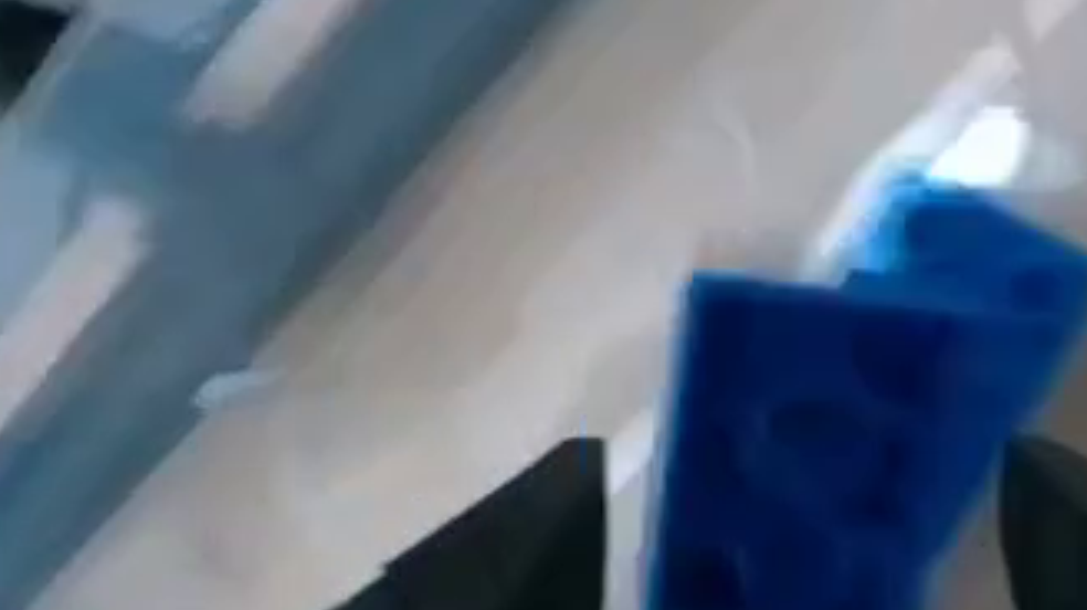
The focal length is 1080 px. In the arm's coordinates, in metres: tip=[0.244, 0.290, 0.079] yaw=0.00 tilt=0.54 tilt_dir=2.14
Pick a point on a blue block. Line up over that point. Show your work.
Blue block: at (853, 445)
Going straight down, the gripper lands at: (802, 491)
Gap right in the picture ≈ 0.005 m
Gap up in the picture ≈ 0.004 m
Picture right, in the arm's axes = (cos(yaw), sin(yaw)) = (cos(0.00), sin(0.00)) = (1.000, 0.000)
Picture up, in the arm's axes = (-sin(yaw), cos(yaw)) = (0.000, 1.000)
Move = gap right × picture right + gap up × picture up = 0.005 × (1.000, 0.000) + 0.004 × (0.000, 1.000) = (0.005, 0.004) m
Goal = tip + move = (0.244, 0.290) + (0.005, 0.004) = (0.249, 0.294) m
Distance to move = √(0.005² + 0.004²) = 0.006 m
Lined up before the move (within 0.02 m)? 0.006 < 0.02, so yes
